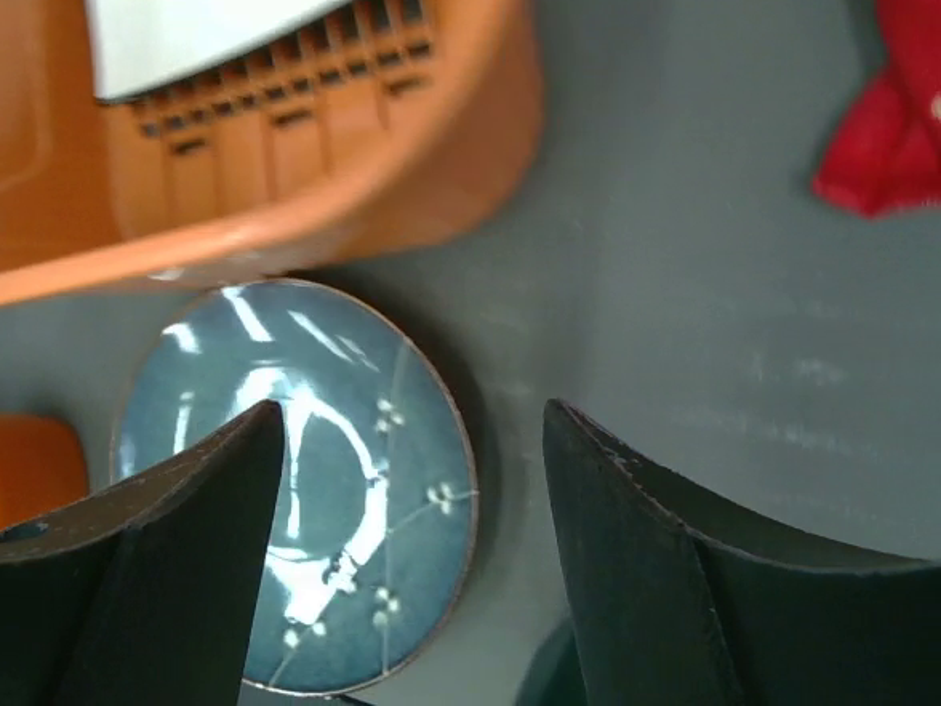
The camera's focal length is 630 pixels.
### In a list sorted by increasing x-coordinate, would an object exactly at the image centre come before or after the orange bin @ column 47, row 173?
After.

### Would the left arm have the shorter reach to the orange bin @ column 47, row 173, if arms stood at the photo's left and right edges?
Yes.

